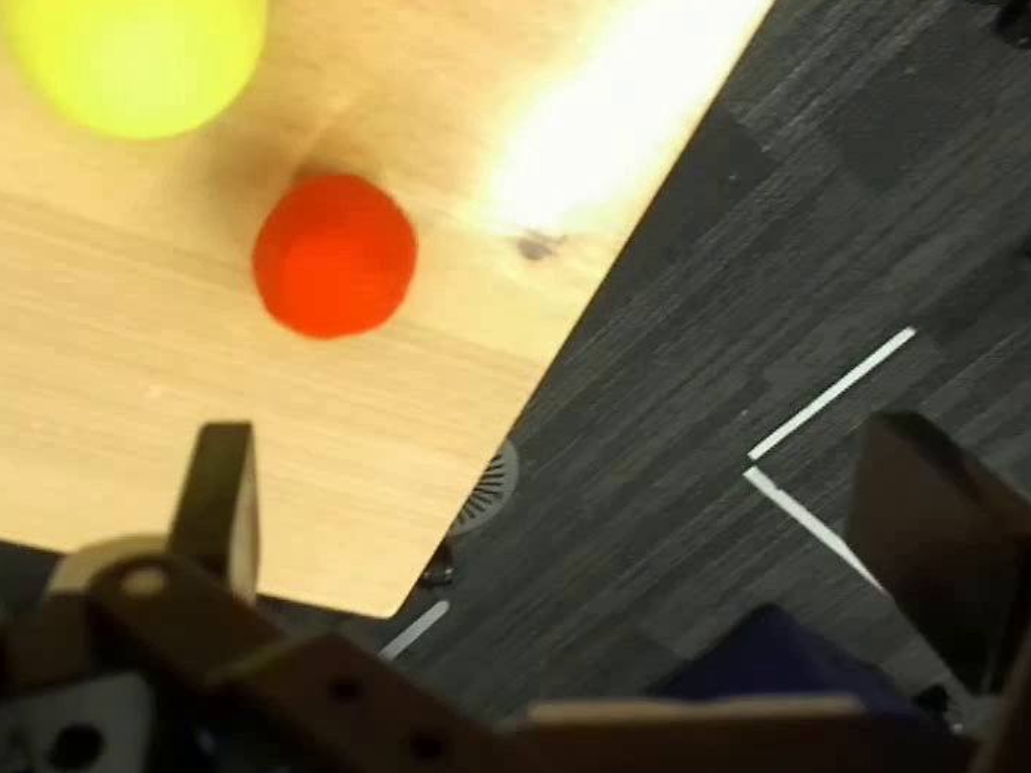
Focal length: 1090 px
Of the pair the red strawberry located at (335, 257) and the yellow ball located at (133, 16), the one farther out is the red strawberry.
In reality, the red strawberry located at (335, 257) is 4.3 centimetres wide.
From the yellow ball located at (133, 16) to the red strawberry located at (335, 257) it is 8.1 centimetres.
